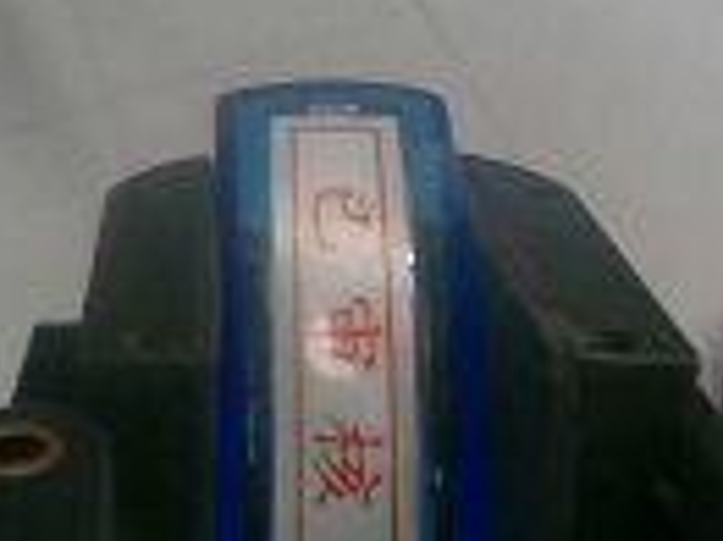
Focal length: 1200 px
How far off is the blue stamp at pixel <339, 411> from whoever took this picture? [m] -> 0.085 m
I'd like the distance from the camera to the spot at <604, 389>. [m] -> 0.076 m
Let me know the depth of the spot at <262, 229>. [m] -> 0.088 m
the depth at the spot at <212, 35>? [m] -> 0.334 m
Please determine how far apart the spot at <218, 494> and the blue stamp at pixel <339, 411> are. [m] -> 0.011 m
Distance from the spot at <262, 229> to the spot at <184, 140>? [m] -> 0.231 m
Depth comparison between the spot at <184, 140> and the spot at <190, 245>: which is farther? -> the spot at <184, 140>
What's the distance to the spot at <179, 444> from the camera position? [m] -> 0.076 m
